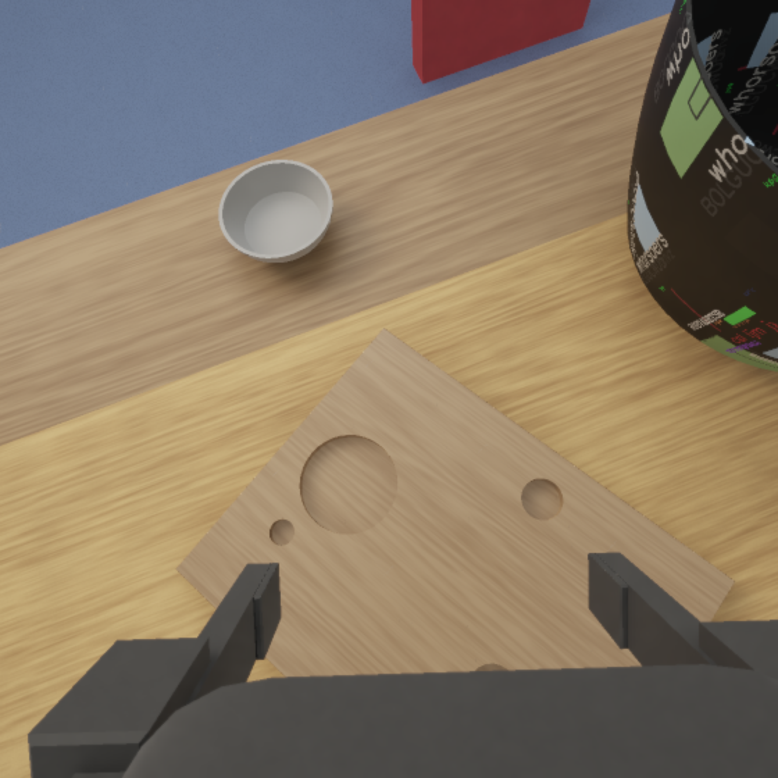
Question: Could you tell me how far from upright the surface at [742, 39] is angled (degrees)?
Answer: 13

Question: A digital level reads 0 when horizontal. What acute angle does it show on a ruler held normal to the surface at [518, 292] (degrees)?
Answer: 90

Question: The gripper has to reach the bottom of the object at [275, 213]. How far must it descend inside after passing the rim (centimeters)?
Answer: 1.6

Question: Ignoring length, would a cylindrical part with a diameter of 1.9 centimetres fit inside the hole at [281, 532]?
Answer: No.

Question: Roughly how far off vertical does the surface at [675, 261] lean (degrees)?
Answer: 13

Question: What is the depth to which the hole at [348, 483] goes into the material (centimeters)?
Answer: 0.5

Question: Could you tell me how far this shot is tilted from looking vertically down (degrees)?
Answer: 18

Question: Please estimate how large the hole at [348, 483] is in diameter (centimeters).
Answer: 4.7

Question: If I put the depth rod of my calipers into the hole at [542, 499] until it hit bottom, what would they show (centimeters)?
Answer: 0.6

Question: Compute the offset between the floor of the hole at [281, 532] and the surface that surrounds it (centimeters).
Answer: 0.5

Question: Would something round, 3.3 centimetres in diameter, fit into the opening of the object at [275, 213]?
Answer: Yes.

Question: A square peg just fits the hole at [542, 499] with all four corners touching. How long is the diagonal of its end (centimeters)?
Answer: 1.9

